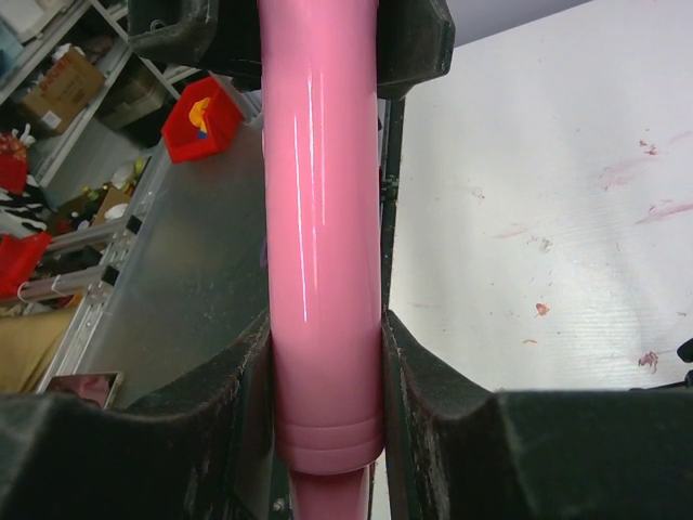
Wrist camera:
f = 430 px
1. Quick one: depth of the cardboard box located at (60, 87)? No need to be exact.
194 centimetres
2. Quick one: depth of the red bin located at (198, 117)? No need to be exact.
88 centimetres
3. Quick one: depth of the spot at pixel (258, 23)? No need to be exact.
16 centimetres
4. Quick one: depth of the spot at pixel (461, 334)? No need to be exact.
43 centimetres
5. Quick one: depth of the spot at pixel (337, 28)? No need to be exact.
12 centimetres
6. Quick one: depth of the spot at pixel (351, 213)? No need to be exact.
12 centimetres
